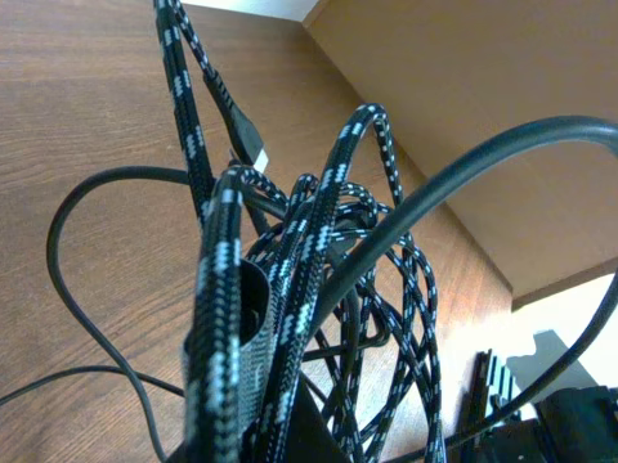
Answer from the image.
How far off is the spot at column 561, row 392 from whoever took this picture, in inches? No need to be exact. About 18in.
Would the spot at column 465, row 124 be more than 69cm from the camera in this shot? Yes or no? Yes.
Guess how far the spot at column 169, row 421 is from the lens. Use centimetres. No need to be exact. About 30cm.
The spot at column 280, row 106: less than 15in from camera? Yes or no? No.
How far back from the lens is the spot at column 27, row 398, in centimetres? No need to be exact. About 24cm.
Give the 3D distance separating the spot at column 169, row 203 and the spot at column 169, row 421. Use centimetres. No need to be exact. About 20cm.
